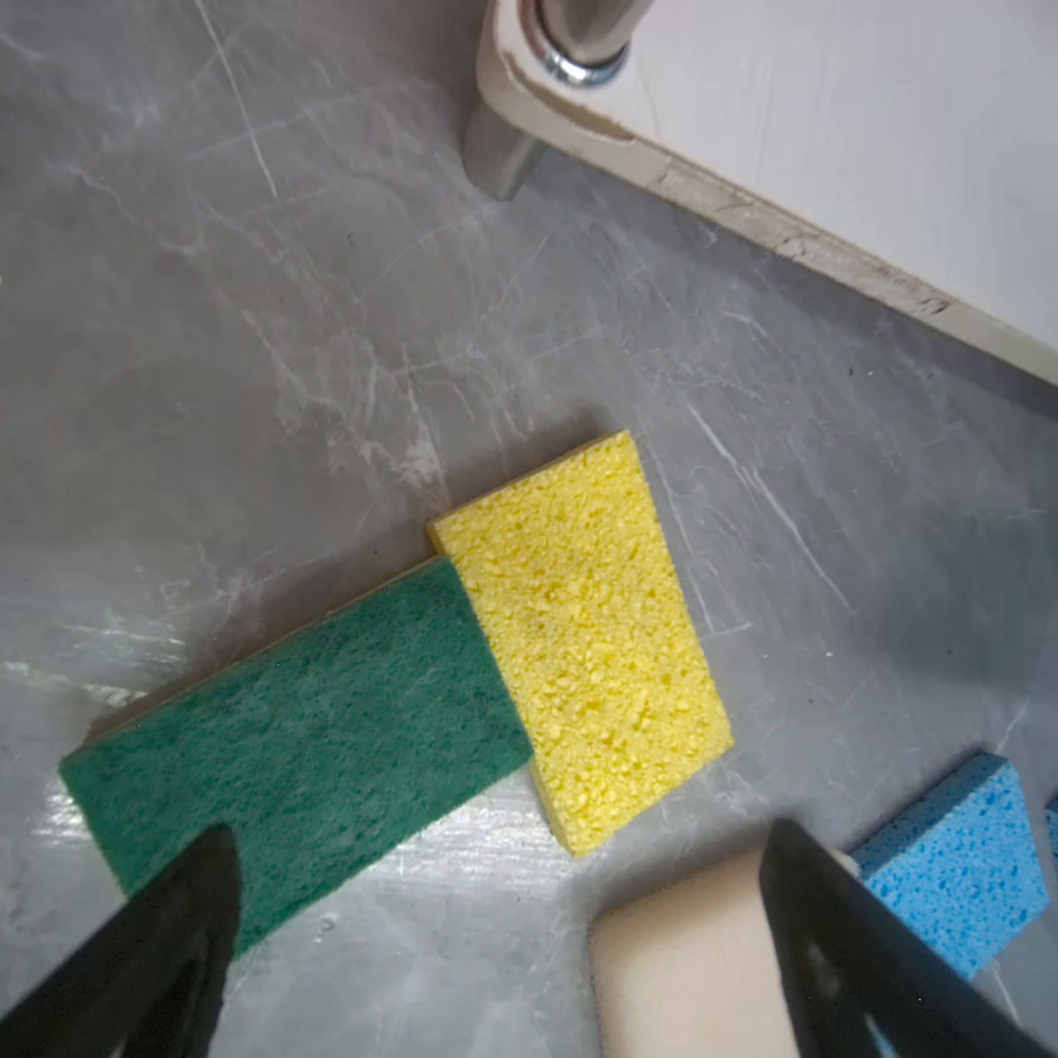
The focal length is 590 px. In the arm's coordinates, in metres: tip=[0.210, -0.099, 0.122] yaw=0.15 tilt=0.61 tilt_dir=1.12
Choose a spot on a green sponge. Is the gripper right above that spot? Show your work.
Green sponge: at (344, 736)
Where the gripper would land: (397, 709)
Offset right in the image ~ -0.015 m
Offset up in the image ~ -0.006 m
Image right, in the arm's axes = (cos(yaw), sin(yaw)) = (cos(0.15), sin(0.15)) = (0.989, 0.149)
Image up, in the arm's axes = (-sin(yaw), cos(yaw)) = (-0.149, 0.989)
Move = offset right * image right + offset up * image up = -0.015 * (0.989, 0.149) + (-0.006) * (-0.149, 0.989) = (-0.014, -0.008) m
New position = tip + move = (0.210, -0.099) + (-0.014, -0.008) = (0.196, -0.107) m
Length of the move = sqrt((-0.014)**2 + (-0.008)**2) = 0.016 m
Lined up (within 0.02 m)? 0.016 < 0.02, so yes
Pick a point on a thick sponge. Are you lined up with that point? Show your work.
Thick sponge: at (555, 548)
Where the gripper would land: (397, 709)
Offset right in the image ~ 0.053 m
Offset up in the image ~ 0.045 m
Image right, in the arm's axes = (cos(yaw), sin(yaw)) = (cos(0.15), sin(0.15)) = (0.989, 0.149)
Image up, in the arm's axes = (-sin(yaw), cos(yaw)) = (-0.149, 0.989)
Move = offset right * image right + offset up * image up = 0.053 * (0.989, 0.149) + 0.045 * (-0.149, 0.989) = (0.046, 0.052) m
New position = tip + move = (0.210, -0.099) + (0.046, 0.052) = (0.256, -0.047) m
Length of the move = sqrt(0.046**2 + 0.052**2) = 0.069 m
Lined up (within 0.02 m)? 0.069 >= 0.02, so no
